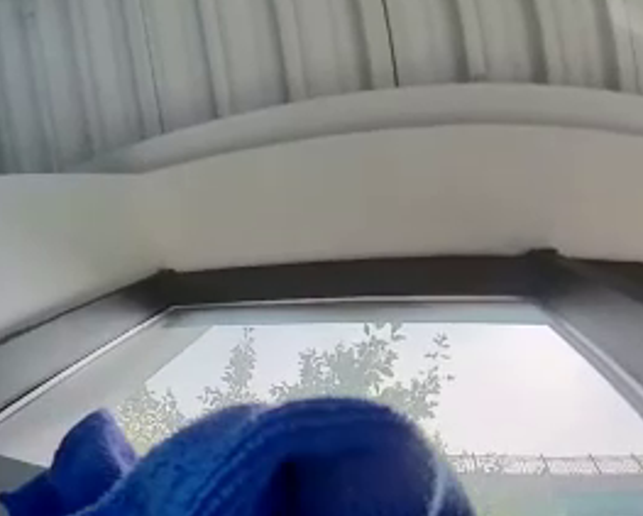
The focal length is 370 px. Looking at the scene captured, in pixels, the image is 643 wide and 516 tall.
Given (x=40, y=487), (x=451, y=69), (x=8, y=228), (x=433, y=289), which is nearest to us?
(x=40, y=487)

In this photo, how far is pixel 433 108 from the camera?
976mm

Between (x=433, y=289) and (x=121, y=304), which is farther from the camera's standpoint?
(x=433, y=289)

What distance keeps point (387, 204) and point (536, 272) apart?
1.221ft

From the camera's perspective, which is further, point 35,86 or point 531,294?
point 35,86

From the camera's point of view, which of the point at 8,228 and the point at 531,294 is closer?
the point at 8,228

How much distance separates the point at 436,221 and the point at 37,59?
1.541m

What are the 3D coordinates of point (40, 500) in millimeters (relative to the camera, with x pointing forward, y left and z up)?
(71, 82, -68)

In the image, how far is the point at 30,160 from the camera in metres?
1.267

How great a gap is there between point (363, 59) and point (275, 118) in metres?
0.327

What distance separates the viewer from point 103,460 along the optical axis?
0.263ft

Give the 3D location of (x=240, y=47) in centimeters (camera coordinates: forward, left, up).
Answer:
(113.1, 21.6, 66.4)

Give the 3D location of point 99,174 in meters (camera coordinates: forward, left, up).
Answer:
(0.770, 0.491, 0.219)

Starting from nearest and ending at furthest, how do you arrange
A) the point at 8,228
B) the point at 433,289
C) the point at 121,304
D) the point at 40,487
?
the point at 40,487
the point at 8,228
the point at 121,304
the point at 433,289

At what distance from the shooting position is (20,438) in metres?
0.395

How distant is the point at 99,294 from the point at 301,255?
1.658 ft

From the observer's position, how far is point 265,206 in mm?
956

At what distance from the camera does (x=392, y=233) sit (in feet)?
3.070

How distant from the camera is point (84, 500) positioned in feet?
0.238

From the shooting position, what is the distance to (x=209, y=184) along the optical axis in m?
0.961

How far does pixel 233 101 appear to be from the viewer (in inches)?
45.60

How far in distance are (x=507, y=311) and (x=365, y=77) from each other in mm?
742

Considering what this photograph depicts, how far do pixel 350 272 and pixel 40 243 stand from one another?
2.277 ft
